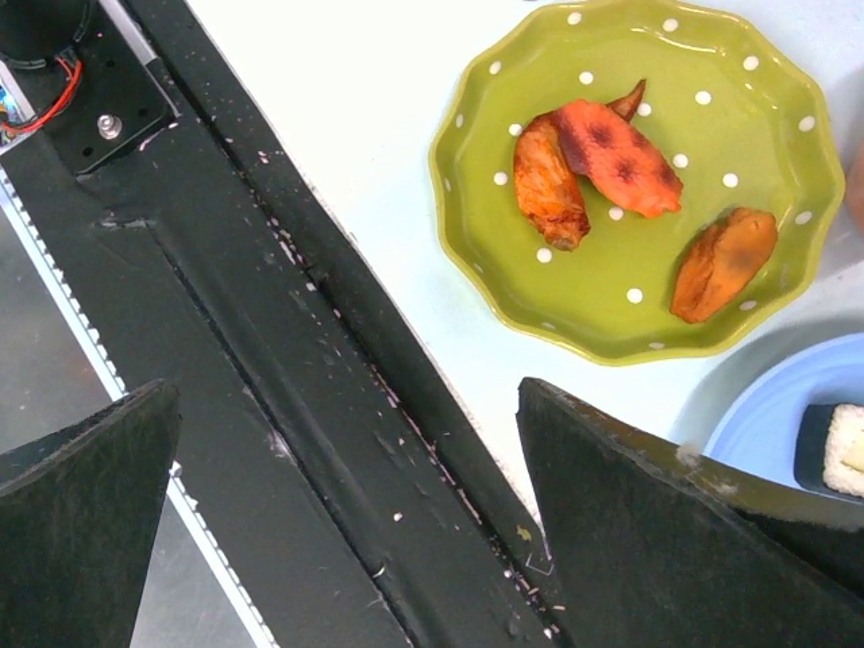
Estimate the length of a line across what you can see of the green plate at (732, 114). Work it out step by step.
Physical size ≈ 19.2 cm
Opposite edges: (437, 202), (837, 156)
Size in pixels = sqrt((837 - 437)^2 + (202 - 156)^2) = 403 px
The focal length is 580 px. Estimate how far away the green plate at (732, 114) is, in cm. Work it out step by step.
Distance from the camera = focal length * physical size / size in pixels = 580 * 19.2 / 403 = 27.6 cm
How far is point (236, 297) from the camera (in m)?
0.323
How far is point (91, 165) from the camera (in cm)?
34.0
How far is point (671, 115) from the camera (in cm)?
30.3
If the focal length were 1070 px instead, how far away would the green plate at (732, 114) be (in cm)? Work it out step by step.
Distance from the camera = focal length * physical size / size in pixels = 1070 * 19.2 / 403 = 51.0 cm
